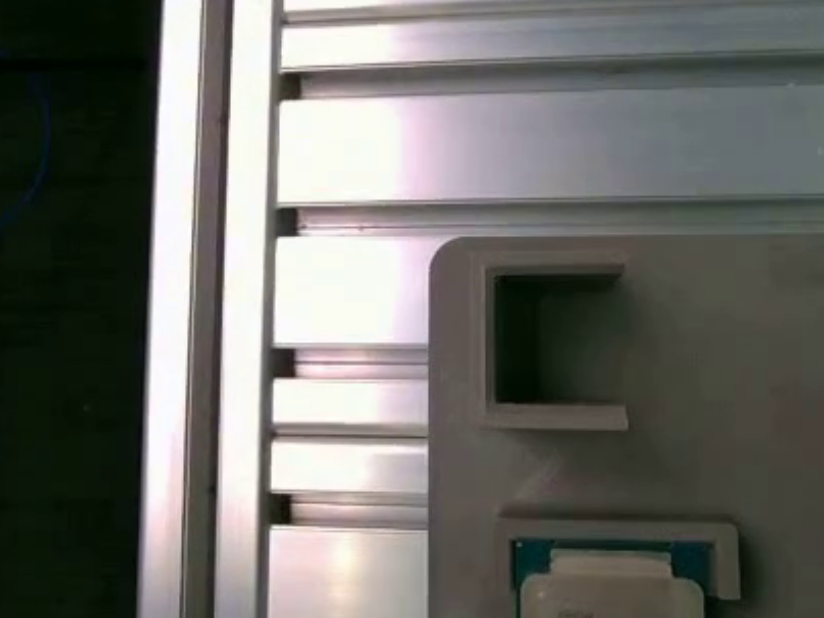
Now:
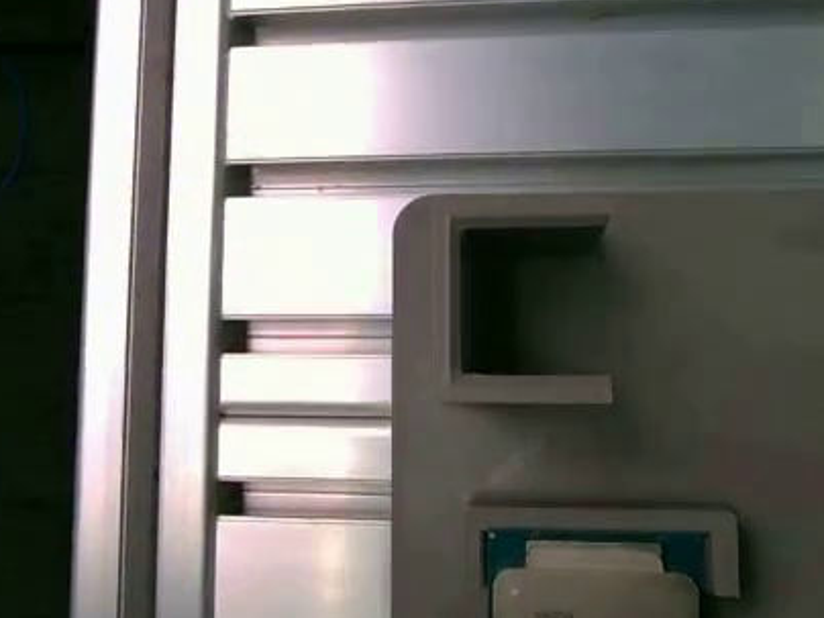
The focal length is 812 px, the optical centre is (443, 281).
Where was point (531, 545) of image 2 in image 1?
[555, 553]
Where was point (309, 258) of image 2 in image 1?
[352, 292]
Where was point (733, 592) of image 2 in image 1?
[735, 595]
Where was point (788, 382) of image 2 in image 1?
[786, 406]
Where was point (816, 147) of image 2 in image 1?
[812, 193]
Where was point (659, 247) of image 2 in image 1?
[669, 284]
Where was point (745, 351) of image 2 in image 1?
[747, 378]
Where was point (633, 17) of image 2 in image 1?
[645, 74]
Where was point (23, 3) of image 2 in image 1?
[47, 20]
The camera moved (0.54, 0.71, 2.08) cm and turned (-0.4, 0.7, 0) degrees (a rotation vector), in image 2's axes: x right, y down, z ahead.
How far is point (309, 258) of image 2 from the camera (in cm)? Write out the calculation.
Match in image 1: (352, 292)
Lens distortion: small
Corrected for the turn = (352, 292) rotated by (0.4, -0.7, 0) degrees = (342, 286)
Parallax in x = 342 − 309 = 33 px
Pixels from centre = 342 − 443 = -101 px
Depth = (focal length × move right − pixels from centre × move ahead) ÷ parallax = (812 × 0.54 − (-101) × 2.08) ÷ 33 = (438.48 − (-210.08)) ÷ 33 = 648.56 ÷ 33 = 19.7 cm
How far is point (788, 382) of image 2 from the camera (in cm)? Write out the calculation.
Match in image 1: (786, 406)
Lens distortion: small
Corrected for the turn = (786, 406) rotated by (0.4, -0.7, 0) degrees = (774, 400)
Parallax in y = 400 − 382 = 18 px
Pixels from centre = 400 − 281 = 119 px
Depth = (focal length × move down − pixels from centre × move ahead) ÷ parallax = (812 × 0.71 − 119 × 2.08) ÷ 18 = (576.52 − 247.52) ÷ 18 = 329 ÷ 18 = 18.3 cm
